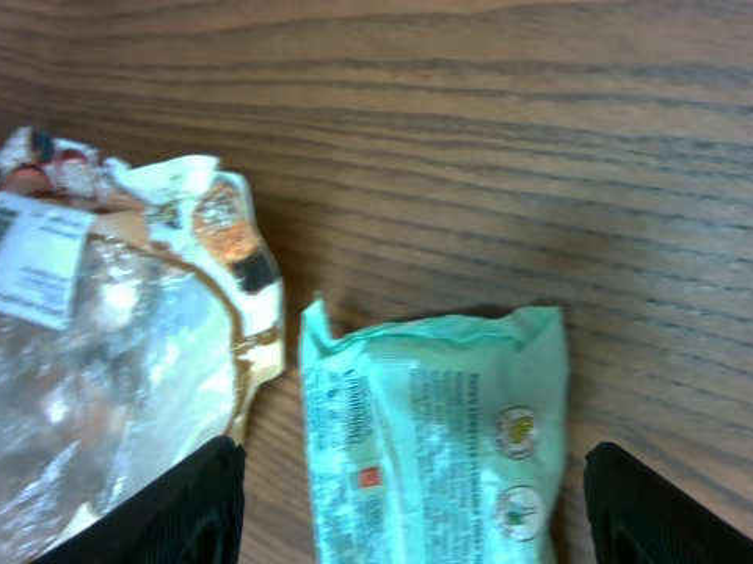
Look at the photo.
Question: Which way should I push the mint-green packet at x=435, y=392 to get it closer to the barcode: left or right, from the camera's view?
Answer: left

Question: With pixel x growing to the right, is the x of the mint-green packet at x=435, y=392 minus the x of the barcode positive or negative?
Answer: positive

